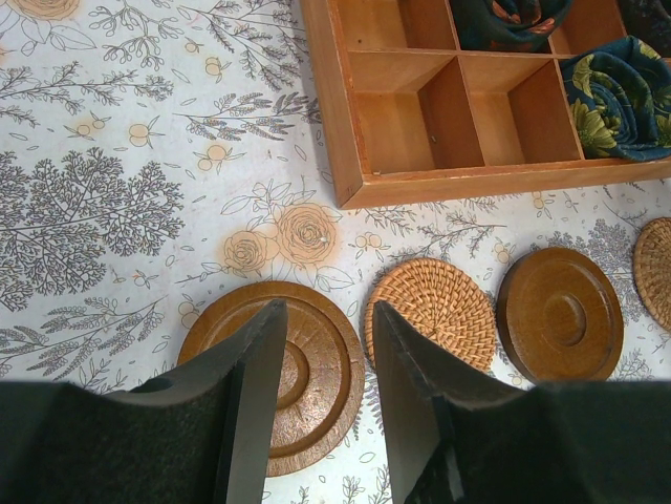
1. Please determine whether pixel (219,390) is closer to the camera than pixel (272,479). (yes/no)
Yes
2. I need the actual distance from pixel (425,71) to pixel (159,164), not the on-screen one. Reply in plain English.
The real-world distance between pixel (425,71) and pixel (159,164) is approximately 7.4 in.
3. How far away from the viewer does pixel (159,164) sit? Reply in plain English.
Along the camera's viewing axis, pixel (159,164) is 9.8 in out.
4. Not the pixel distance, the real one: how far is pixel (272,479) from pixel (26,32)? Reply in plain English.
The real-world distance between pixel (272,479) and pixel (26,32) is approximately 11.8 in.
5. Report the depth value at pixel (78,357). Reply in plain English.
Judging by eye, pixel (78,357) is 8.5 in from the camera.
